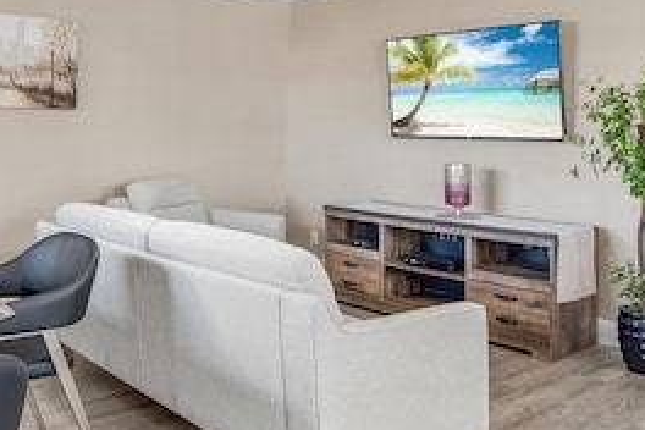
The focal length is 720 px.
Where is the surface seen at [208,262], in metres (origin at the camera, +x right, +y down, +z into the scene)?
(-0.43, 0.17, 2.64)

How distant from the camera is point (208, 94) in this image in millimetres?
5667

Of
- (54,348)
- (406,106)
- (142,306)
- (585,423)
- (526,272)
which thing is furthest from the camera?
(406,106)

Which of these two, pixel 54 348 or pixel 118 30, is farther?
pixel 118 30

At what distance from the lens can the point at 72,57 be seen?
15.5ft

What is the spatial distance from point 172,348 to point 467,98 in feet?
9.81

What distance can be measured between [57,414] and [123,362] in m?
0.39

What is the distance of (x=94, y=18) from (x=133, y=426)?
297cm

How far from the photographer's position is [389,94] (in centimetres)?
551

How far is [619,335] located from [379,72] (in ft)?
7.99

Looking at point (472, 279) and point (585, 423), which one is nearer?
point (585, 423)

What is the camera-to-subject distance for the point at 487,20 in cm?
496

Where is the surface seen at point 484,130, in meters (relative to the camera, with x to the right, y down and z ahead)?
(1.03, -0.58, 5.00)

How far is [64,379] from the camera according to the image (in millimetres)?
2583

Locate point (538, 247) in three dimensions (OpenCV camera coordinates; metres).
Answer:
(1.24, 0.16, 4.66)

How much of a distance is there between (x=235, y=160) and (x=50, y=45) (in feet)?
6.19

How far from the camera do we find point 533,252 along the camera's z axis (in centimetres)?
477

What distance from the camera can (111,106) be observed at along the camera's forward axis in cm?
501

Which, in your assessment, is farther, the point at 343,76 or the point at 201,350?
the point at 343,76

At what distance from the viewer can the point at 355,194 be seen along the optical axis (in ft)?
19.2

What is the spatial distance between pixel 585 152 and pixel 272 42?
2.68 m

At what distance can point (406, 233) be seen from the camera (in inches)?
203

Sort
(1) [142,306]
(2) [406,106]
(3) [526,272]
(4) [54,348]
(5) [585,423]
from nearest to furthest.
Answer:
(4) [54,348] → (1) [142,306] → (5) [585,423] → (3) [526,272] → (2) [406,106]
